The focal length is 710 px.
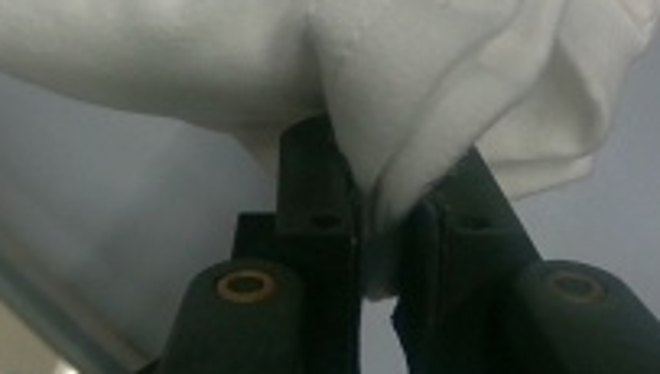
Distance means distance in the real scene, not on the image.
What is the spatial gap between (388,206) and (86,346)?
0.092 meters

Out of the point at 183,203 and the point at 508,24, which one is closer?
the point at 508,24

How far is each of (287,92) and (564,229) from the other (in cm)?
16.1

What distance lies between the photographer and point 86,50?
0.302ft

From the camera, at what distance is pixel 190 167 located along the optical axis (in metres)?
0.252

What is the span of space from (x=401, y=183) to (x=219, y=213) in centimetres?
16.2

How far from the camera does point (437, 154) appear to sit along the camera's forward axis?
90mm

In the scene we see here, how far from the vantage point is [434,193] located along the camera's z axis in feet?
0.289

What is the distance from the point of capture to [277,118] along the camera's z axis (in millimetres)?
105

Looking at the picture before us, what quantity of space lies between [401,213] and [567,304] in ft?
0.091

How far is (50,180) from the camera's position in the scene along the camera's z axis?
256 mm

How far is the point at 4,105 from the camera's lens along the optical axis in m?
0.266

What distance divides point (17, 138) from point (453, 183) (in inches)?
8.64

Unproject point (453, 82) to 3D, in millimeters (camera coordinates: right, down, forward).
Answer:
(15, -13, 88)

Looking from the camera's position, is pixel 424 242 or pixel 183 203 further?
pixel 183 203

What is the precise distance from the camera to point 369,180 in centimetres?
9.4

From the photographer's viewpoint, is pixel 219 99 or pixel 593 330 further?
pixel 219 99

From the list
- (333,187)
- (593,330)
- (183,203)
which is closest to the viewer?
(593,330)

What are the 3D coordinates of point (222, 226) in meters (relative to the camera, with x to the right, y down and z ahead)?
(-0.037, 0.013, 0.245)

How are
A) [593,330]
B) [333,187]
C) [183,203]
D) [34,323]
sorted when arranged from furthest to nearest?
[183,203]
[34,323]
[333,187]
[593,330]

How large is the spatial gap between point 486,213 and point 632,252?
0.168 metres

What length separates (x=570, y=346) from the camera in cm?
6.3

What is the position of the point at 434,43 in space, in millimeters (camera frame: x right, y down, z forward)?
(13, -18, 86)
